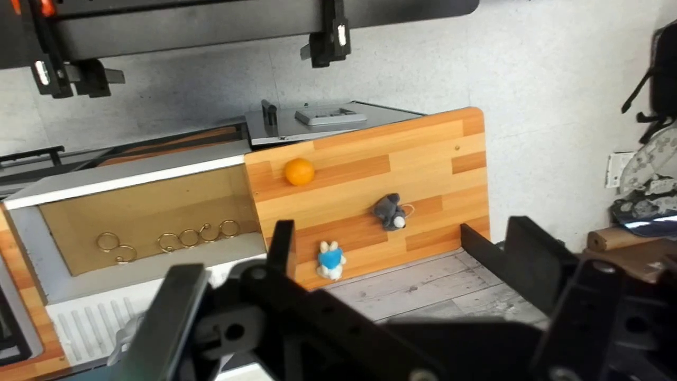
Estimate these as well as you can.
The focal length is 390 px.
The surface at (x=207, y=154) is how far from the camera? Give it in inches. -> Roughly 24.5 inches.
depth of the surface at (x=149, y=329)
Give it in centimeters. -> The depth is 9.0 centimeters.
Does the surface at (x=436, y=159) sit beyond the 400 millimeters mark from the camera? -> Yep.
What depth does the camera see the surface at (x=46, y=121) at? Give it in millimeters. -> That's 959 millimeters.
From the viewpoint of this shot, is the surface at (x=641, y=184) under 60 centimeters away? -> Nope.
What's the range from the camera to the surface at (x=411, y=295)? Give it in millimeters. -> It's roughly 579 millimeters from the lens.
